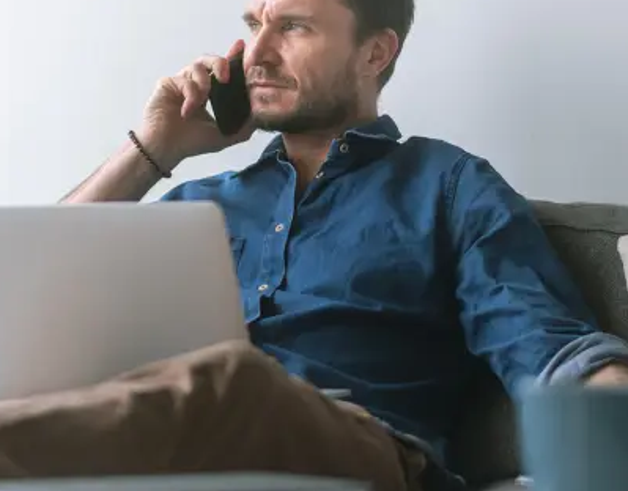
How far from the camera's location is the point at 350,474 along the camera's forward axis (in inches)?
48.9

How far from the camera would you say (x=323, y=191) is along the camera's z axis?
2042 millimetres

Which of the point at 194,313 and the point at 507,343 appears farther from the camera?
the point at 507,343

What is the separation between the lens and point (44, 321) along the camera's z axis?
4.12 feet

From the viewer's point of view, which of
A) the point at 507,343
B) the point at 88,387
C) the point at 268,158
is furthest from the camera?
the point at 268,158

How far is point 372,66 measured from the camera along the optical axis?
219 centimetres

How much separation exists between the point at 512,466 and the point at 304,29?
0.72 m

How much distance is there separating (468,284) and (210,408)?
0.81m

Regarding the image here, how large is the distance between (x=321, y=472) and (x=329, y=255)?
76 cm

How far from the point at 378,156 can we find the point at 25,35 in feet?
2.63

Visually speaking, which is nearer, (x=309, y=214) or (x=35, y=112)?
(x=309, y=214)

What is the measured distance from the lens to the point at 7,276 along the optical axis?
4.11 ft

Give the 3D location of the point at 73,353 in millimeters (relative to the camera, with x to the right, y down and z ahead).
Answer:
(-208, 93, 1261)

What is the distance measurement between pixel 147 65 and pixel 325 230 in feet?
2.10

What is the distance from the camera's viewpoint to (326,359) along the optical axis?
1882 mm

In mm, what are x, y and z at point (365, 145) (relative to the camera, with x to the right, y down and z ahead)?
(74, -142, 2072)

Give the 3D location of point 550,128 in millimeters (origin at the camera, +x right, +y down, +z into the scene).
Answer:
(366, -182, 2267)

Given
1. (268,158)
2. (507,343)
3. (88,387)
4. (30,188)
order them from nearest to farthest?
(88,387)
(507,343)
(268,158)
(30,188)

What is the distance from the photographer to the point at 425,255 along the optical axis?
6.29 ft

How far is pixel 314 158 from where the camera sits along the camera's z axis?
7.11ft

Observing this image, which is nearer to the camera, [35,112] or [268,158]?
[268,158]

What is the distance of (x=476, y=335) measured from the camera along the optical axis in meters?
1.86

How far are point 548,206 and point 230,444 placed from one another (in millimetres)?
975
